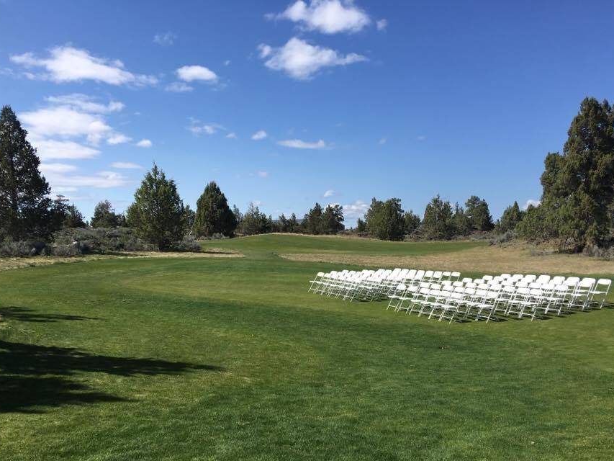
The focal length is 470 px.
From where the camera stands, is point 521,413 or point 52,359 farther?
point 52,359

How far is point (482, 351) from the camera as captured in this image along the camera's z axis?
33.1 feet

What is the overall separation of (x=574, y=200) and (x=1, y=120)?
4336 centimetres

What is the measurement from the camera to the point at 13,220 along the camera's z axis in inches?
1378

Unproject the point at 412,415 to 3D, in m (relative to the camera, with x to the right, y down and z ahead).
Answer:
(1.29, 2.25, 5.74)

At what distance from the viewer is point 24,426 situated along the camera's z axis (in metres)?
4.86

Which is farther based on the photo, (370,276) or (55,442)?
(370,276)

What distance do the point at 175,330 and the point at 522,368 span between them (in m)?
7.37

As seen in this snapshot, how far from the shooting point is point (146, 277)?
24251 millimetres

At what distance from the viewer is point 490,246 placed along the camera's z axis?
5267cm

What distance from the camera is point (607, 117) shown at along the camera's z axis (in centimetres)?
3565

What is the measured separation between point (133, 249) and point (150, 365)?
124ft

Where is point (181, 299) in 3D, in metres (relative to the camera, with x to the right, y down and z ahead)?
(-4.30, 2.35, 16.22)

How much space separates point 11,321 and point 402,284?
11.6 m

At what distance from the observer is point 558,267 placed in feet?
105

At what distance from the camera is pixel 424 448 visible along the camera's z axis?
183 inches

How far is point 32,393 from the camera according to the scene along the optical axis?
234 inches

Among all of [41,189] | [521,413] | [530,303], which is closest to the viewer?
[521,413]

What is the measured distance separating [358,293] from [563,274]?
13560mm

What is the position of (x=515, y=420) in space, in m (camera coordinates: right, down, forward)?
(2.44, 2.22, 5.51)

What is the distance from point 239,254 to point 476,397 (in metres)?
39.4

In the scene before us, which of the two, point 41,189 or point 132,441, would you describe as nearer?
point 132,441

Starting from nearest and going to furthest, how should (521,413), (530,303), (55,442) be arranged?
(55,442), (521,413), (530,303)
